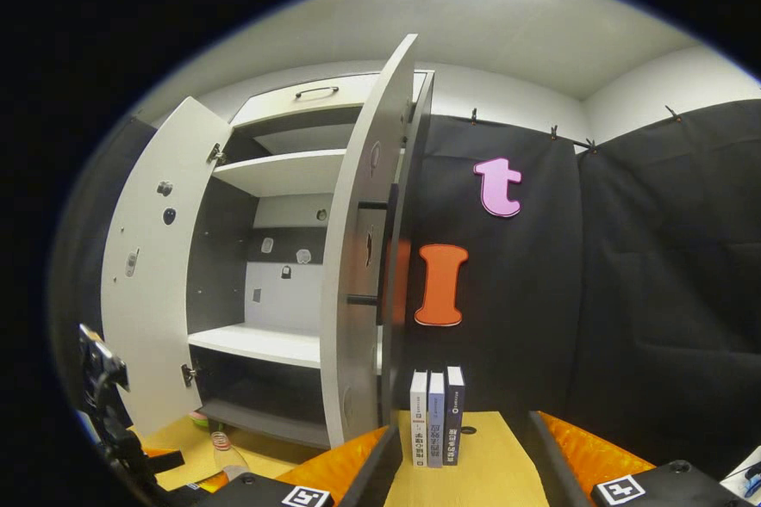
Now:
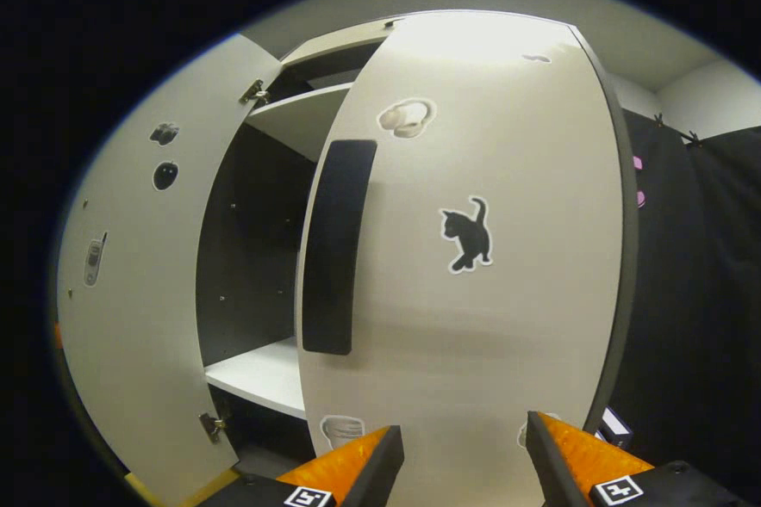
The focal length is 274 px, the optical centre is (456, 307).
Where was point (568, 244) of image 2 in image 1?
hidden
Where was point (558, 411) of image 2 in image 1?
hidden
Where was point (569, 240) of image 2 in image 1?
hidden
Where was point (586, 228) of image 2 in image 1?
hidden
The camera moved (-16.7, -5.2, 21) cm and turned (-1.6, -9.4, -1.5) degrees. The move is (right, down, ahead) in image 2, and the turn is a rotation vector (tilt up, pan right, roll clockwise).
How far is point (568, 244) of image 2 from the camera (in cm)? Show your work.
Same point in image 1: hidden, so can't triangulate
Depth by eye ≈ 19.0 cm
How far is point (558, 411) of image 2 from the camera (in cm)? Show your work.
Same point in image 1: hidden, so can't triangulate
Depth by eye ≈ 21.2 cm
